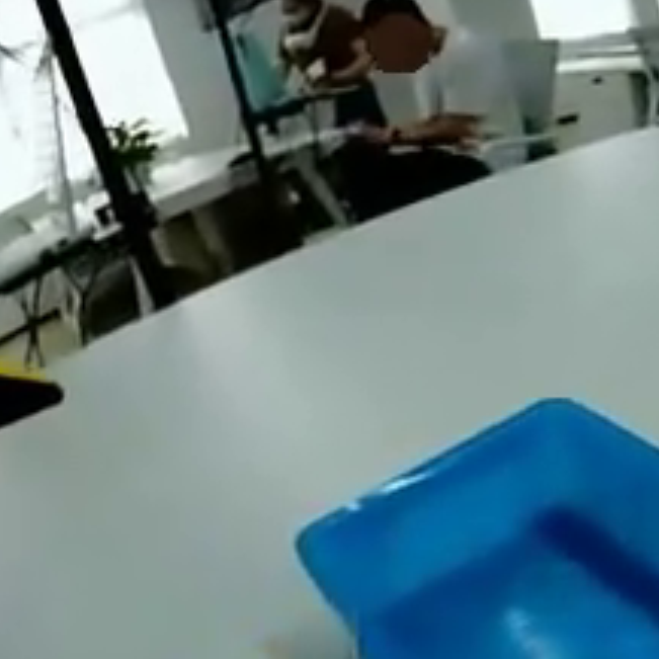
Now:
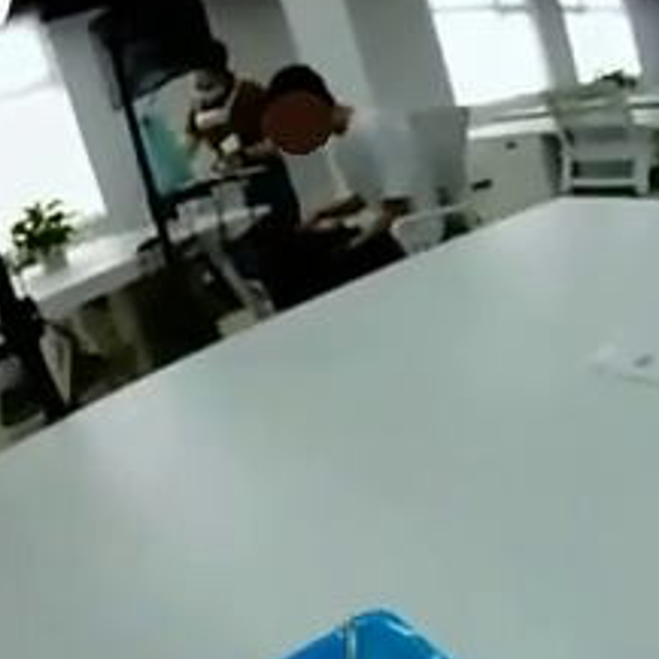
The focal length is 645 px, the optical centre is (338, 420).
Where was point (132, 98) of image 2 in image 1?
[225, 18]
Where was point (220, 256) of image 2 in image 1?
[311, 172]
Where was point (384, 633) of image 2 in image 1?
[554, 416]
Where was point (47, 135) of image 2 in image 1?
[130, 58]
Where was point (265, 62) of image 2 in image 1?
out of view
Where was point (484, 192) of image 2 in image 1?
[570, 126]
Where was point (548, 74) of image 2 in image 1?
[633, 14]
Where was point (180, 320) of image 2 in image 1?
[264, 235]
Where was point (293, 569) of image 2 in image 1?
[437, 404]
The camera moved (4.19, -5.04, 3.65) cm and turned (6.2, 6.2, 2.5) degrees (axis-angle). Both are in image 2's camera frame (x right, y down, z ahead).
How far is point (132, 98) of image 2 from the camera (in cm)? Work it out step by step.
In image 1: (225, 18)
Lens distortion: too large to triangulate
Depth ≈ 166.1 cm
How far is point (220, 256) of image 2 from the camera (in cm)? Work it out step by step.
In image 1: (311, 172)
Lens distortion: too large to triangulate
Depth ≈ 210.7 cm
